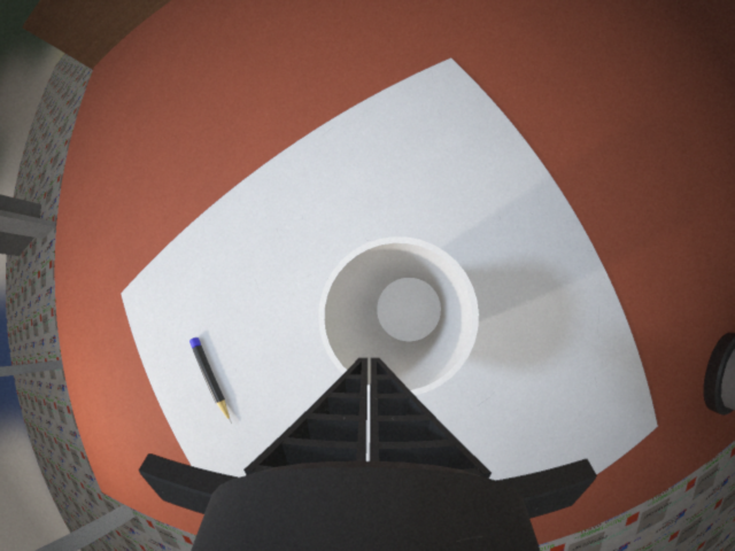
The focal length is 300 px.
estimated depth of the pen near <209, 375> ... 25 centimetres
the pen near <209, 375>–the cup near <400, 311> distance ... 19 centimetres
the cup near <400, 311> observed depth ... 23 centimetres
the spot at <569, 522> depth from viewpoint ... 18 centimetres
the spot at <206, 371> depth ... 25 centimetres
